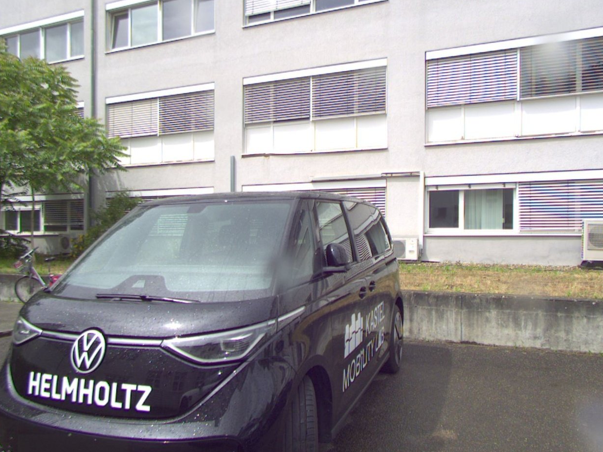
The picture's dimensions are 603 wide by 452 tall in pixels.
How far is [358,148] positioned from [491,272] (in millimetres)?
4991

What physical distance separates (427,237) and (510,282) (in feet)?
14.8

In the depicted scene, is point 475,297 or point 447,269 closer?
point 475,297

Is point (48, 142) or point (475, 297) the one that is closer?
point (475, 297)

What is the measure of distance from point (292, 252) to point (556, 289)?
5692mm

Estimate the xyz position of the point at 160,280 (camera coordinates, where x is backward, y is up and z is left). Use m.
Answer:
(-2.87, -0.31, 0.85)

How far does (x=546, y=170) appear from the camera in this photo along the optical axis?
11428 millimetres

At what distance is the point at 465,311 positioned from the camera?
683cm

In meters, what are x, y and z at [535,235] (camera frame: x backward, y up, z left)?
(-11.50, -0.22, -5.44)

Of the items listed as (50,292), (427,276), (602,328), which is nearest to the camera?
(50,292)

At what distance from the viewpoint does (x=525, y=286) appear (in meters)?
7.40

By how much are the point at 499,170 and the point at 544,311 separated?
237 inches

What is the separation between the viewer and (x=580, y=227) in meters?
11.3

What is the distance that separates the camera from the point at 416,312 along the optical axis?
278 inches

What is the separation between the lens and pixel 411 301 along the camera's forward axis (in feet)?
23.3

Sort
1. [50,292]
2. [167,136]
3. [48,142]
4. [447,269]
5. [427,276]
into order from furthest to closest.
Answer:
[167,136] → [48,142] → [447,269] → [427,276] → [50,292]

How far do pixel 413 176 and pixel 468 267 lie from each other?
2817mm

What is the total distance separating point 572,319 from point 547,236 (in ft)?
18.3

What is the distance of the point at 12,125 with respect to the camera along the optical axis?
1223 centimetres

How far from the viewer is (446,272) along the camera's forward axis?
32.1ft

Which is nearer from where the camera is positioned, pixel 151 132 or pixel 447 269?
pixel 447 269

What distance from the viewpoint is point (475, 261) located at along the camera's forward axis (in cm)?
1190

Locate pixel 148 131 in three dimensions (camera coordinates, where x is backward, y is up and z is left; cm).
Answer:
(-1567, 294, 498)
